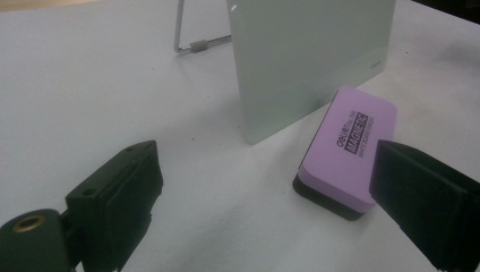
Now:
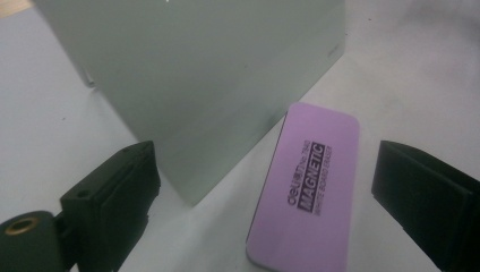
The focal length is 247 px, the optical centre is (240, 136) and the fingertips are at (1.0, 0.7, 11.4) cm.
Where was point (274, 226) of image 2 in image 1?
[325, 156]
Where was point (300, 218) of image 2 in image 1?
[346, 156]
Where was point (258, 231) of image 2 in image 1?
[312, 157]
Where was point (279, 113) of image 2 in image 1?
[326, 98]
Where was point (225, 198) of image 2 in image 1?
[278, 146]
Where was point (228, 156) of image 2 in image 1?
[284, 115]
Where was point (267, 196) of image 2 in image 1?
[320, 137]
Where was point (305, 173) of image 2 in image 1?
[351, 129]
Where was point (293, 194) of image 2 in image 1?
[341, 140]
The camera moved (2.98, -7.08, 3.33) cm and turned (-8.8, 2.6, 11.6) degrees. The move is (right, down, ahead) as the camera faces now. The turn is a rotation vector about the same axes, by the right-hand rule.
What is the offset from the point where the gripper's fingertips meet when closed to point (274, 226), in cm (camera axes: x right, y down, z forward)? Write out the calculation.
In image 1: (325, 156)
Lens distortion: small
With the camera's turn undone = (325, 156) rotated by (8.8, -2.6, -11.6) degrees = (311, 102)
Parallax in y = 102 - 226 = -124 px
Pixels from centre = 102 - 136 = -34 px
Depth = (focal length * move down - pixels from centre * move ahead) / parallax = (247 * (-7.08) - (-34) * 3.33) / (-124) = (-1748.76 - (-113.22)) / (-124) = -1635.54 / (-124) = 13.2 cm
Right of the camera = (x - centre x) * depth / focal length = (274 - 240) * 13.2 / 247 = 1.8 cm
Down from the camera = (y - centre y) * depth / focal length = (226 - 136) * 13.2 / 247 = 4.8 cm
Offset = (right, down, depth) - fingertips = (1.8, 4.8, 13.2) - (1.0, 0.7, 11.4) = (0.8, 4.1, 1.8) cm
Between the fingers? no
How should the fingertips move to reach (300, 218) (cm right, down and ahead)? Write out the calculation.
In image 1: (346, 156)
Lens distortion: small
With the camera's turn undone = (346, 156) rotated by (8.8, -2.6, -11.6) degrees = (332, 98)
Parallax in y = 98 - 218 = -120 px
Pixels from centre = 98 - 136 = -38 px
Depth = (focal length * move down - pixels from centre * move ahead) / parallax = (247 * (-7.08) - (-38) * 3.33) / (-120) = (-1748.76 - (-126.54)) / (-120) = -1622.22 / (-120) = 13.5 cm
Right of the camera = (x - centre x) * depth / focal length = (300 - 240) * 13.5 / 247 = 3.3 cm
Down from the camera = (y - centre y) * depth / focal length = (218 - 136) * 13.5 / 247 = 4.5 cm
Offset = (right, down, depth) - fingertips = (3.3, 4.5, 13.5) - (1.0, 0.7, 11.4) = (2.3, 3.8, 2.1) cm
Between the fingers? no
